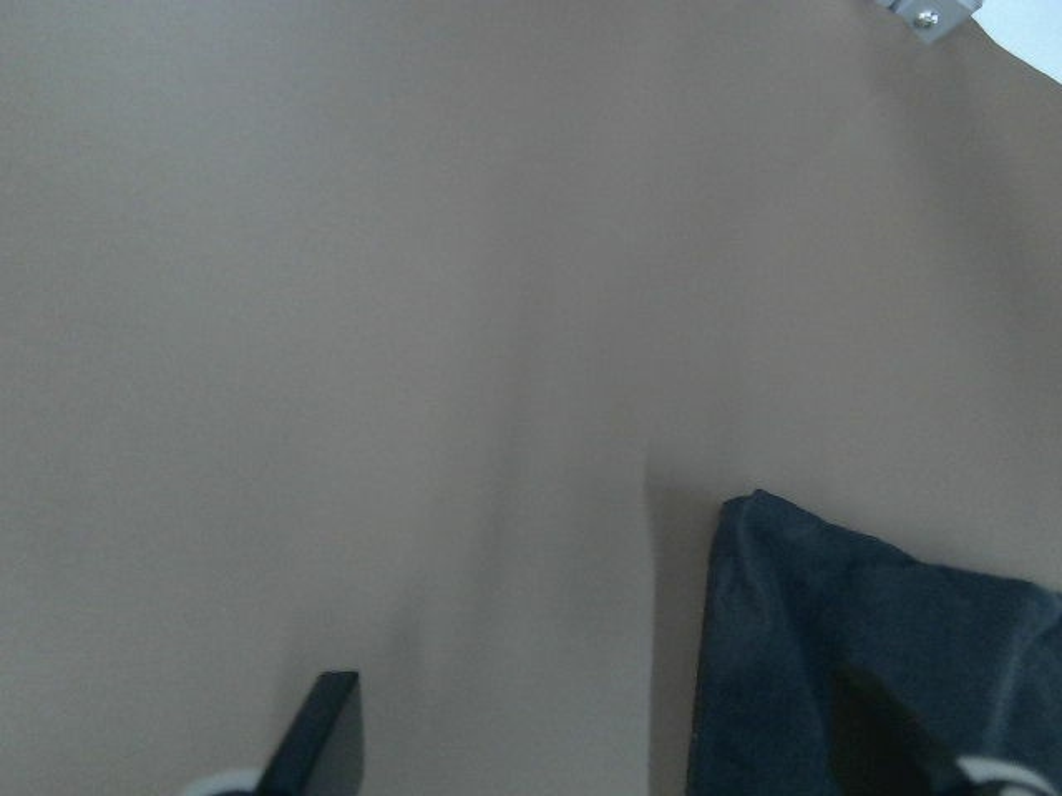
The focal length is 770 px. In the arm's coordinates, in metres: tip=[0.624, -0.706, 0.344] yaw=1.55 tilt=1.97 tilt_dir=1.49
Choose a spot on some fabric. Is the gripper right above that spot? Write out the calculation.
Fabric: pixel (808, 596)
Going straight down, the gripper lands at: (594, 676)
Offset right in the picture ≈ 0.105 m
Offset up in the picture ≈ 0.009 m
Picture right, in the arm's axes = (cos(yaw), sin(yaw)) = (cos(1.55), sin(1.55)) = (0.021, 1.000)
Picture up, in the arm's axes = (-sin(yaw), cos(yaw)) = (-1.000, 0.021)
Move = offset right · picture right + offset up · picture up = 0.105 · (0.021, 1.000) + 0.009 · (-1.000, 0.021) = (-0.007, 0.105) m
New position = tip + move = (0.624, -0.706) + (-0.007, 0.105) = (0.617, -0.601) m
Length of the move = √((-0.007)² + 0.105²) = 0.105 m
Lined up (within 0.02 m)? 0.105 ≥ 0.02, so no
